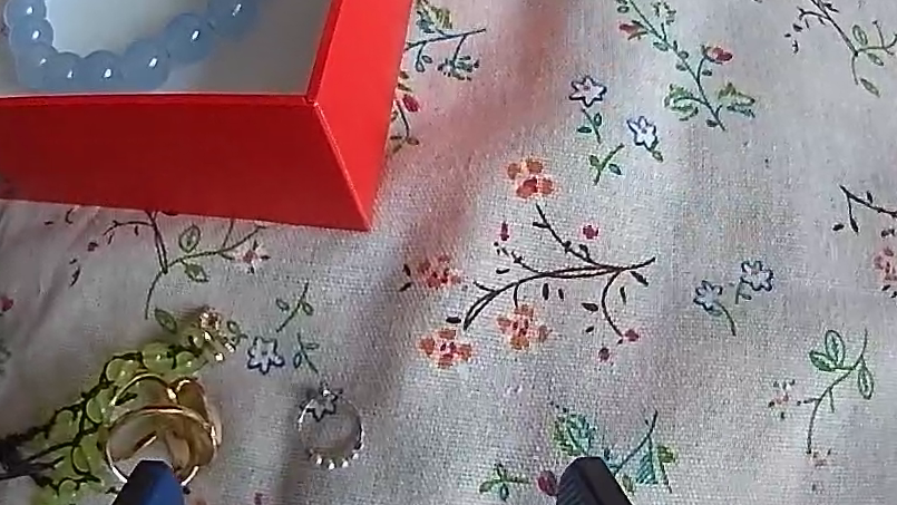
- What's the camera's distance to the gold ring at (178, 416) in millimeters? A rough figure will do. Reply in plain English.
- Its depth is about 150 millimeters.
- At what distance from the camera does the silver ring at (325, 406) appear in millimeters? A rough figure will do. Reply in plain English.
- Maybe 155 millimeters.
